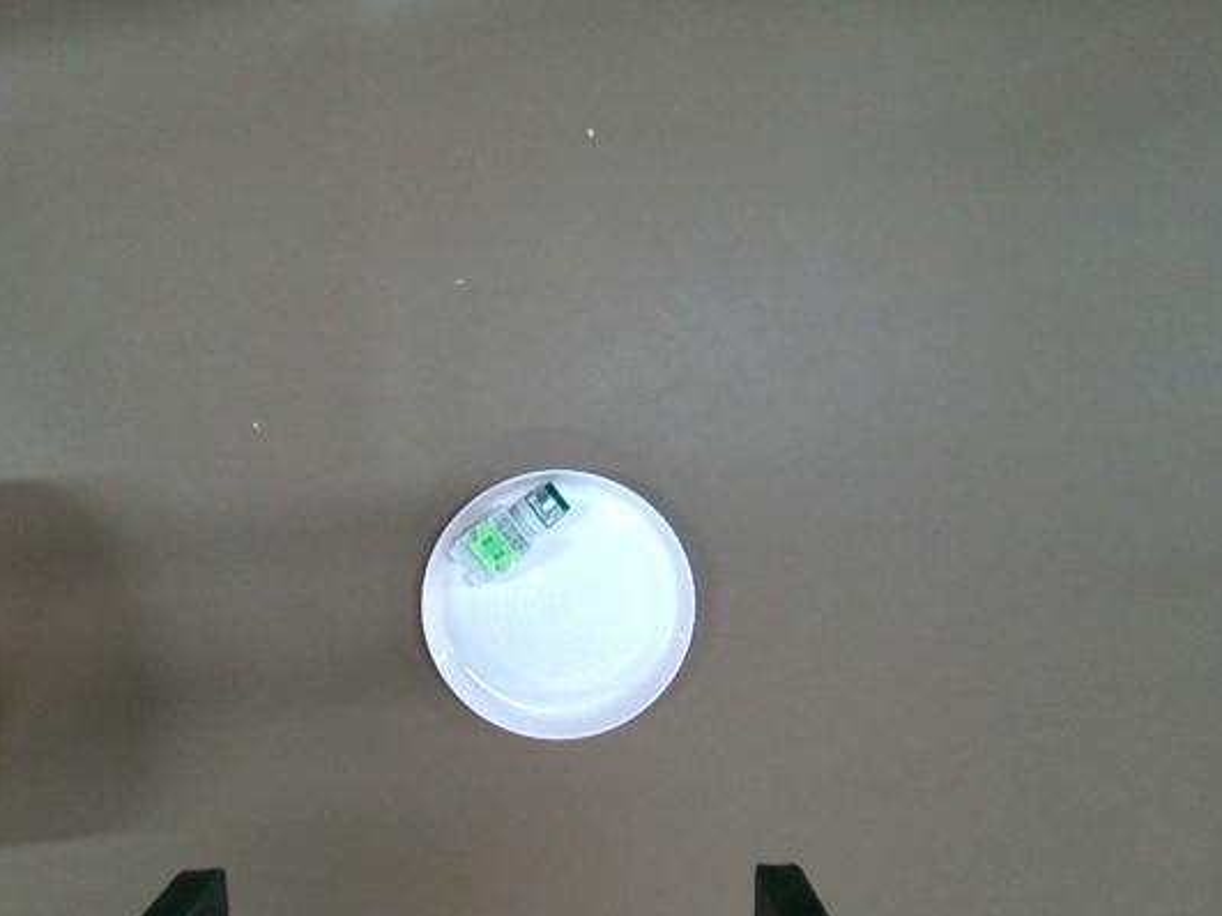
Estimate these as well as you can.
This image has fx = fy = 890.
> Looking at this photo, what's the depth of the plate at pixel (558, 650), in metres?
About 0.619 metres from the camera.
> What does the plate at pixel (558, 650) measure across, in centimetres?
Approximately 18.5 centimetres.
